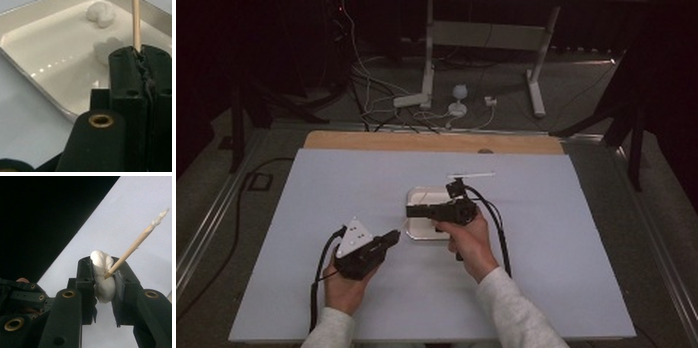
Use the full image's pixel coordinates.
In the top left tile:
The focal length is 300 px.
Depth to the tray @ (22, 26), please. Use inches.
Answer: ~11.4in
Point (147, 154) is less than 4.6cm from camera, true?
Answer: no
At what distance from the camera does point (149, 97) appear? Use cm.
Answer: ~8.1cm
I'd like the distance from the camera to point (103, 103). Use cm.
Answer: ~8.7cm
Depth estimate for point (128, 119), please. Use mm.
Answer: ~79mm
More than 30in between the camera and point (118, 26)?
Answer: no
